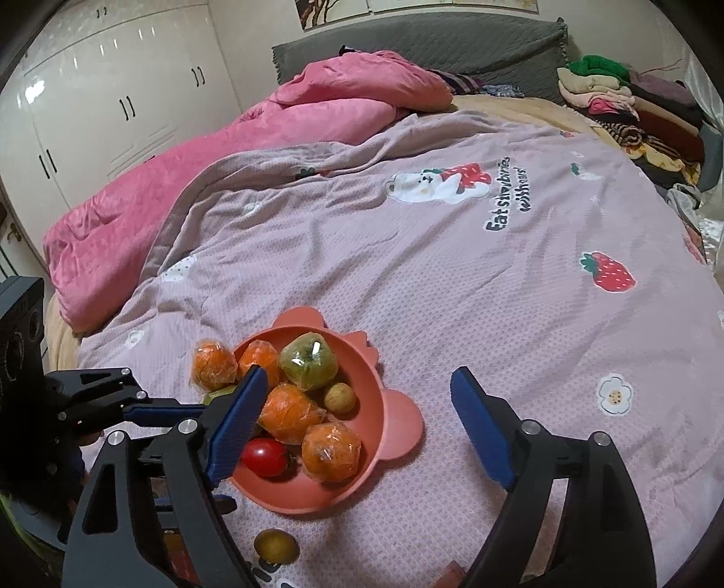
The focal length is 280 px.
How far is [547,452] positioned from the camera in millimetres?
54

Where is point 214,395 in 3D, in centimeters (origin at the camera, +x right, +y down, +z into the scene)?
(-10.0, 6.8, 16.7)

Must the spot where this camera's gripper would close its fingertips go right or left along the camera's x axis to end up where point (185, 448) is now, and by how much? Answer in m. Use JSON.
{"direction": "left", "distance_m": 0.050}

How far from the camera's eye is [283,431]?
6.23 inches

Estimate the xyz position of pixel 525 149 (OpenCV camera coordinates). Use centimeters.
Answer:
(34.5, -30.8, 43.7)

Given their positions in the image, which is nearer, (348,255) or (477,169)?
(348,255)

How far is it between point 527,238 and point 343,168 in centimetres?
32.1

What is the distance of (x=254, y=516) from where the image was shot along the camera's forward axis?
139 mm

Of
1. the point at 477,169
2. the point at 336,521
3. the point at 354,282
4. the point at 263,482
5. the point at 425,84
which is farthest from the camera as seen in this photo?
the point at 425,84

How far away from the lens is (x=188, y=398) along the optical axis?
0.207m

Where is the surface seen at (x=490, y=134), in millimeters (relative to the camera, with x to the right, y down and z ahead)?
(302, -375, 501)

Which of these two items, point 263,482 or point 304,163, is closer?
point 263,482

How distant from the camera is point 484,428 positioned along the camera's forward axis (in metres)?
0.077

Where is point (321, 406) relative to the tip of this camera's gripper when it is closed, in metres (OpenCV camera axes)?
(-0.027, 0.039, 0.055)

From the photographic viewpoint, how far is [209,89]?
1769 mm

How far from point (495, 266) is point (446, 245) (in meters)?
0.056

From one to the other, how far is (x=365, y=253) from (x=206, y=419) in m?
0.224

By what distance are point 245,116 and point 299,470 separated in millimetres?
1270

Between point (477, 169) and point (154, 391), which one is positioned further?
point (477, 169)

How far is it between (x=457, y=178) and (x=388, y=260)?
21.6cm

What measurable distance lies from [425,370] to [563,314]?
0.126m

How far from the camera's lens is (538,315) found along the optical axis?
0.189 meters

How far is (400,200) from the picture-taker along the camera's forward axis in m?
0.351

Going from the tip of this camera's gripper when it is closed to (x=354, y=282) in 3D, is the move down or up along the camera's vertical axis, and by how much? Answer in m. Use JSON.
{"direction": "up", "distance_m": 0.052}

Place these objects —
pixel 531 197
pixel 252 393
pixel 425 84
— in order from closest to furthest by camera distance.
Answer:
pixel 252 393, pixel 531 197, pixel 425 84

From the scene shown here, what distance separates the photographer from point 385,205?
35.0 cm

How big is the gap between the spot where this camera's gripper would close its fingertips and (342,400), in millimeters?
62
